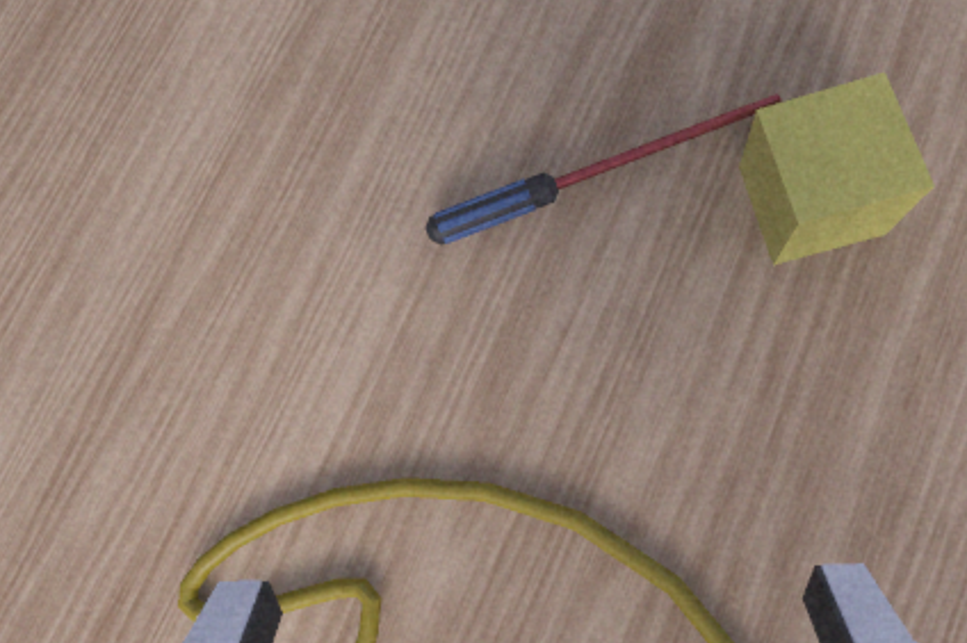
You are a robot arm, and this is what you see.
<question>Is my end effector aligned on the screwdriver inside 1.3 cm?</question>
<answer>No.</answer>
<question>From the TCP, which is closer: the block or the point at (1, 489)? Answer in a sentence.</question>
<answer>Measured against the block and the point at (1, 489), the gripper tips sit closer to the block.</answer>
<question>Please report the distance between the lens and the screwdriver. Answer in a sentence.</question>
<answer>The camera depth at the screwdriver is 22.0 cm.</answer>
